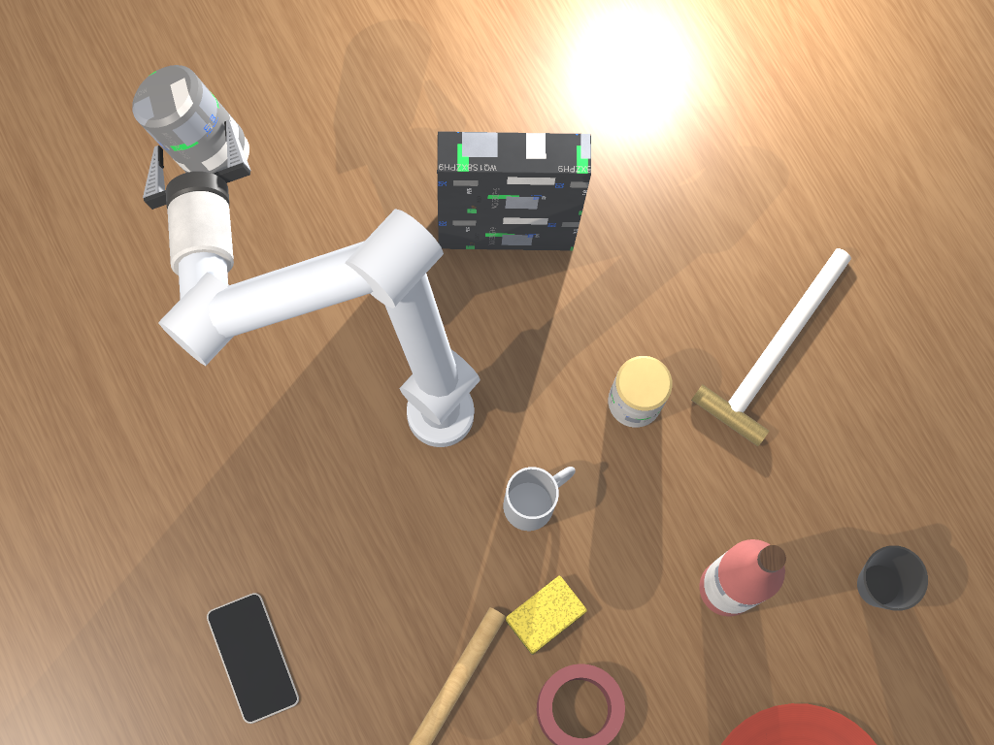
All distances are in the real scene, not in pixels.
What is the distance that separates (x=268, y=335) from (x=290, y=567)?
323mm

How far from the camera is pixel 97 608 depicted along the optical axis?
205.5cm

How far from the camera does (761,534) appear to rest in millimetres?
2106

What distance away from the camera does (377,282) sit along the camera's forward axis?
5.132 feet

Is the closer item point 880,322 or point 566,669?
point 566,669

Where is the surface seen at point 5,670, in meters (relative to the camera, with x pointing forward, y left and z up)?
(2.031, 0.638, -0.387)

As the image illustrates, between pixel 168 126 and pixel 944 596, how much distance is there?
3.855 feet

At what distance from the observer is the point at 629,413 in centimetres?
206.7

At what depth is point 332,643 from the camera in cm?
205.3

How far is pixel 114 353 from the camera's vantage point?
2.140 metres

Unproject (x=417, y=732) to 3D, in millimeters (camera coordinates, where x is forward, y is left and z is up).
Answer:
(2008, 101, -463)

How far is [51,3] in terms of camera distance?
2.267 metres

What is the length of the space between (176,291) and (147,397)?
154 mm

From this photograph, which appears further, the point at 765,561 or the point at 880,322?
the point at 880,322

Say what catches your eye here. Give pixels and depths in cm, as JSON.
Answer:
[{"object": "phone", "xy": [252, 658], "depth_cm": 203.7}]

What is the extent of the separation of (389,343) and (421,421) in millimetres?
130

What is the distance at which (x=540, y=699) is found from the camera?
1996 mm
